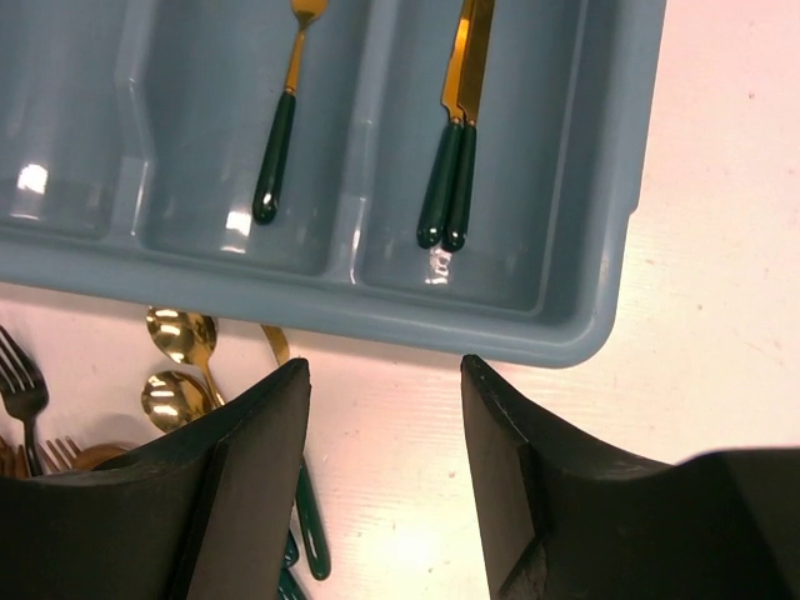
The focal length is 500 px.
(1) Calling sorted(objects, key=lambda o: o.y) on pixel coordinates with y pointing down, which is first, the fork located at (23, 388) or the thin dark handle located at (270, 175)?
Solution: the thin dark handle
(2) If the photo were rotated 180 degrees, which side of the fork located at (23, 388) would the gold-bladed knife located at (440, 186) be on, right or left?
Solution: left
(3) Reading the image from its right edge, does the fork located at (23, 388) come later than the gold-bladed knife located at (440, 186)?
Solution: yes
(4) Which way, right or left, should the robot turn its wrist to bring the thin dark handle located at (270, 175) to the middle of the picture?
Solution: left
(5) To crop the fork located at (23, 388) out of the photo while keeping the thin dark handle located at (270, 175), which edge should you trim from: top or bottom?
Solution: bottom
